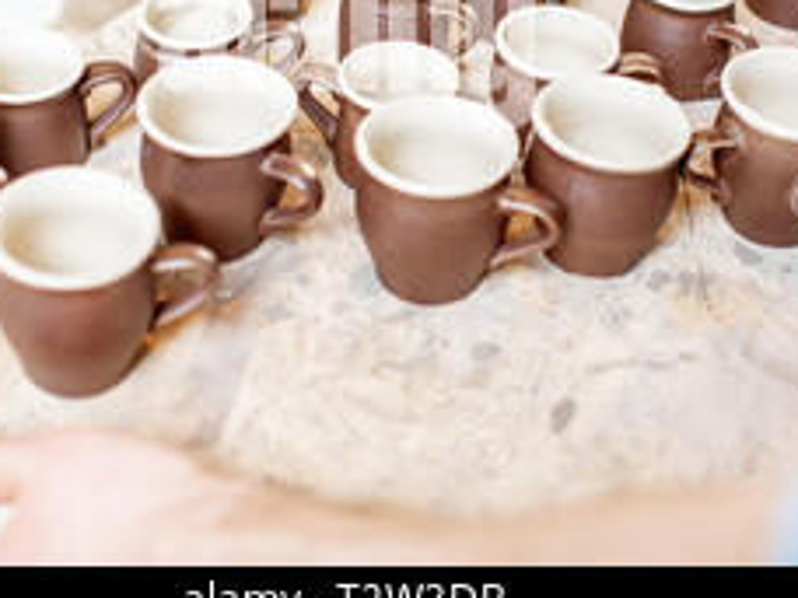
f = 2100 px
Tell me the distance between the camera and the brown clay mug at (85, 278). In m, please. It's 0.860 meters away.
